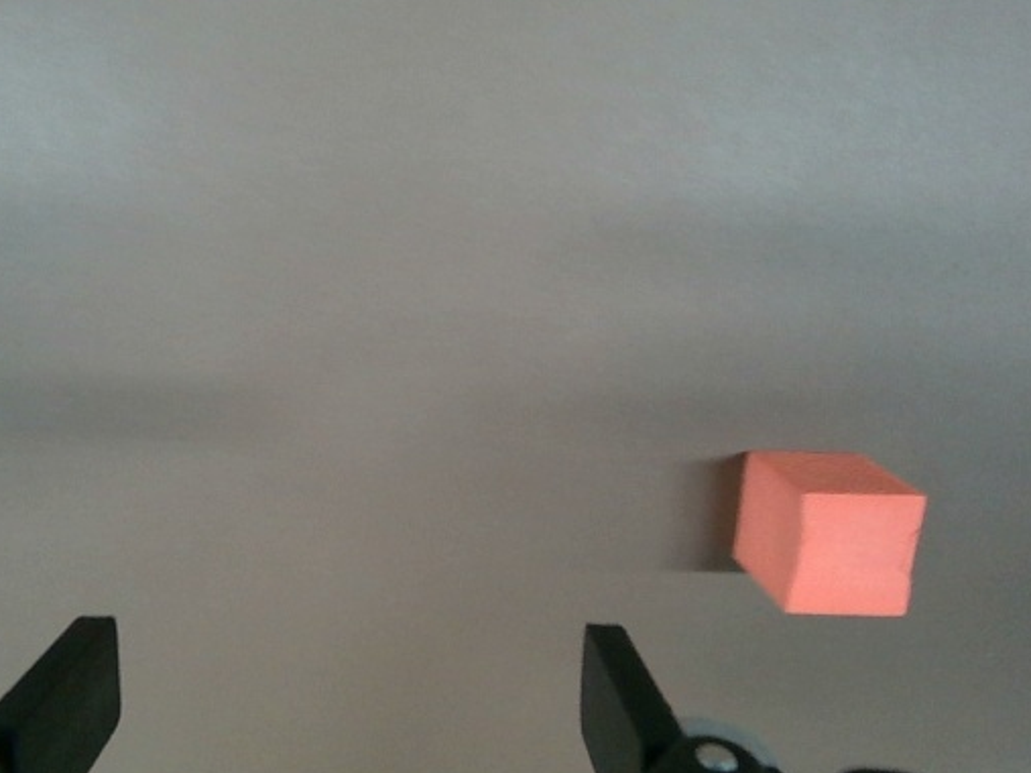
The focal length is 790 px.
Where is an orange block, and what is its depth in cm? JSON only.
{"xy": [830, 523], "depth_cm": 36.5}
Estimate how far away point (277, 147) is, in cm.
38.1
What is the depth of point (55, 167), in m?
0.385
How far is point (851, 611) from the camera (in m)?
0.377
